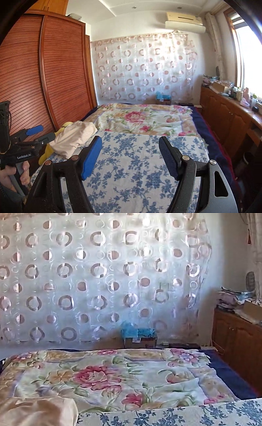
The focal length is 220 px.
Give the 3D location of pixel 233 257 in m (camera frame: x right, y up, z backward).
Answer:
(1.143, 0.774, -2.228)

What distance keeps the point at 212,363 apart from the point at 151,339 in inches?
28.76

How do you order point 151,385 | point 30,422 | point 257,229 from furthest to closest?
1. point 257,229
2. point 151,385
3. point 30,422

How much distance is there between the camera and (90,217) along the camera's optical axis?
1.92 meters

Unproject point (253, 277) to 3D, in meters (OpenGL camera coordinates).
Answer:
(1.324, 0.543, -2.090)

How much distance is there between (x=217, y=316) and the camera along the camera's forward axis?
2.25 m

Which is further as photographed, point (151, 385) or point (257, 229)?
point (257, 229)

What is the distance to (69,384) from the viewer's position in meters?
1.03

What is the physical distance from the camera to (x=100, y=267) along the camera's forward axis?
6.638 feet

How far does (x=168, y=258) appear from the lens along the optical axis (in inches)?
82.88

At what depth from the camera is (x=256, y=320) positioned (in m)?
1.71

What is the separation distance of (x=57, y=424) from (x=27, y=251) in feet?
6.48

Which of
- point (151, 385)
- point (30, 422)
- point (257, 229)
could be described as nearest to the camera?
point (30, 422)

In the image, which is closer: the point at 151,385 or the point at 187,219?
the point at 151,385

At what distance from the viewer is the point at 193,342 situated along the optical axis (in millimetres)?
2312

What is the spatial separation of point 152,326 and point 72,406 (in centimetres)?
188.3

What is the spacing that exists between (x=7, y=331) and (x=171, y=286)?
5.573ft

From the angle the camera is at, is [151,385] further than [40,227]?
No

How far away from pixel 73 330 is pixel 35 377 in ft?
3.39

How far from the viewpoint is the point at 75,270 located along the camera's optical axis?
1.99 m

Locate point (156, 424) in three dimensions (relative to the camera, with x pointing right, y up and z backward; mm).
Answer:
(50, -201, -384)

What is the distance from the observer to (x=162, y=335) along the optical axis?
2242mm

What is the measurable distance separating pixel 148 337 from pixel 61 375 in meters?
1.07
